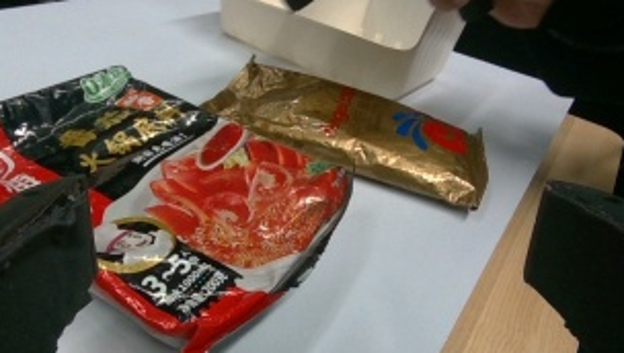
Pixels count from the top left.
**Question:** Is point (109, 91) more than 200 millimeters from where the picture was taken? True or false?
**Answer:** true

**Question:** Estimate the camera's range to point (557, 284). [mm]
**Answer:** 84 millimeters

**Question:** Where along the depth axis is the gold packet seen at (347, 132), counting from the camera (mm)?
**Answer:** 309 millimeters

